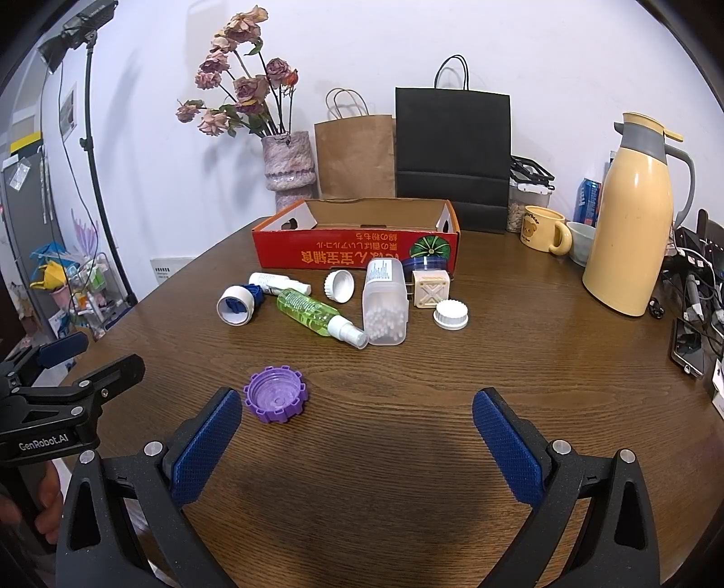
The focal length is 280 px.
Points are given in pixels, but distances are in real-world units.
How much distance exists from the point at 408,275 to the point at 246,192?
68.2 centimetres

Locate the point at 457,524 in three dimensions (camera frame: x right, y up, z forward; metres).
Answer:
(0.065, -0.142, 0.131)

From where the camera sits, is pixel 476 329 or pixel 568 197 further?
pixel 568 197

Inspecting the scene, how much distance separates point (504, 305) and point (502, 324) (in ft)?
0.146

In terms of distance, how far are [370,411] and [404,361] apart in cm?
6.6

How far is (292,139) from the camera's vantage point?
1.830 feet

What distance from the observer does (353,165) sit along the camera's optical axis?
608mm

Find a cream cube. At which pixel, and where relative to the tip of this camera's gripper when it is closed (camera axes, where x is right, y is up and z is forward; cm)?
[431,287], offset (8.5, 5.9, 18.9)

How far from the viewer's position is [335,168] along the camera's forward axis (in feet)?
2.072

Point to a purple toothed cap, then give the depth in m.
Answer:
(275, 394), 0.222 m

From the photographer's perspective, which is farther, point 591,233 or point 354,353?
point 591,233

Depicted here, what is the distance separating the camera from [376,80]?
1.701 ft

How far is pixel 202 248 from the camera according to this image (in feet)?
3.127

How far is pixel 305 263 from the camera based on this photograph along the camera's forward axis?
0.438 m

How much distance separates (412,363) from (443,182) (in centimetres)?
44.7

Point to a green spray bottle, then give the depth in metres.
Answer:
(312,312), 0.293 metres

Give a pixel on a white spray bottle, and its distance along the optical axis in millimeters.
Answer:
(276, 283), 362 millimeters

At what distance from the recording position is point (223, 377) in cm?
25.5

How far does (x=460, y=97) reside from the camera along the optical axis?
0.426 meters

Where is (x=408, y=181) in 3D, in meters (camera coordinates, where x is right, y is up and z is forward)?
(0.110, 0.276, 0.559)

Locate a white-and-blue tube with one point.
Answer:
(238, 305)

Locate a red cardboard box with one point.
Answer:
[344, 251]

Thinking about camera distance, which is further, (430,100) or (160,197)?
(160,197)
